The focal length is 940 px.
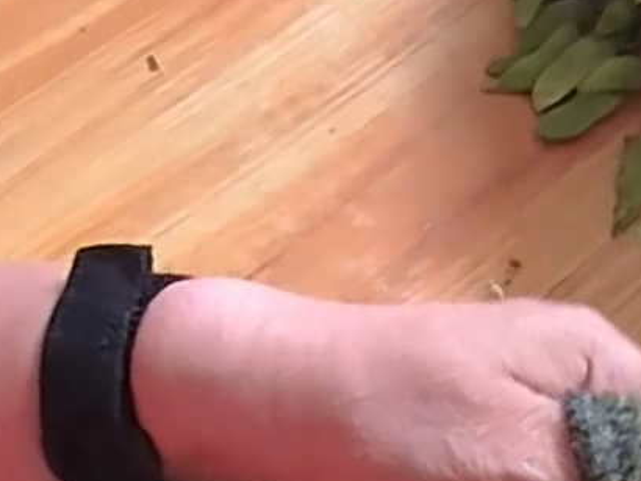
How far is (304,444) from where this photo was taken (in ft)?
0.651

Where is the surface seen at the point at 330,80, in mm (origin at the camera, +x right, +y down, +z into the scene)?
(4, -58, 341)

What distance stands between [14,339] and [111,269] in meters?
0.029

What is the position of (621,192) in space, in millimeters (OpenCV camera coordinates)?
(100, -16, 307)

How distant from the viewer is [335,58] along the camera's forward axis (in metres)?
0.345

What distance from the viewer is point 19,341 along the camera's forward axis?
9.05 inches

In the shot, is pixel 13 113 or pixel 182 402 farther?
pixel 13 113

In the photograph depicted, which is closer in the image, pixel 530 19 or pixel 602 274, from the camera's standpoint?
pixel 602 274

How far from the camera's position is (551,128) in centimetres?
32.0

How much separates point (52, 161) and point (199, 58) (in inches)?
2.59

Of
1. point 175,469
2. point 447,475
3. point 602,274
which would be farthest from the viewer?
point 602,274

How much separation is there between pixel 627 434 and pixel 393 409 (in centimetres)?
4.7

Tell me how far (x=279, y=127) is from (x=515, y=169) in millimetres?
85

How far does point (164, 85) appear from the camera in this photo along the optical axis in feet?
1.155

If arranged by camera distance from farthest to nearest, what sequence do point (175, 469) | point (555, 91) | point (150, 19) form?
point (150, 19) > point (555, 91) > point (175, 469)

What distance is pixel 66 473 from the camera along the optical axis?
22.7 cm

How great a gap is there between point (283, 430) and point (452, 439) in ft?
0.118

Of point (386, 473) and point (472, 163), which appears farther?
point (472, 163)

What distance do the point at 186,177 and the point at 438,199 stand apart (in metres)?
0.087

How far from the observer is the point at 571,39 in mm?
327

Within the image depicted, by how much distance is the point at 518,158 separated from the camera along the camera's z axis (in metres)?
0.317

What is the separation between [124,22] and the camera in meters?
0.367

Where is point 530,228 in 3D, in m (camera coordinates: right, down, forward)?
(0.069, -0.004, 0.303)
